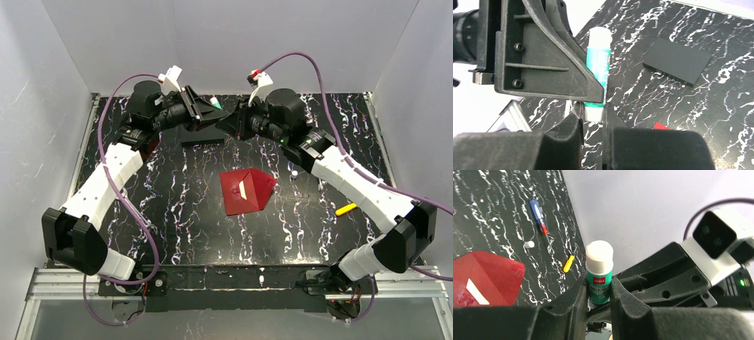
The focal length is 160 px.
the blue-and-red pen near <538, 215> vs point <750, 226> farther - The blue-and-red pen near <538, 215>.
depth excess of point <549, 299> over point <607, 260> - 17.2 inches.
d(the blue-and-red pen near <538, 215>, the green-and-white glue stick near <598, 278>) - 19.3 inches.
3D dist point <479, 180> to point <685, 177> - 25.5 inches.
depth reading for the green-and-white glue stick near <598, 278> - 4.3 inches.
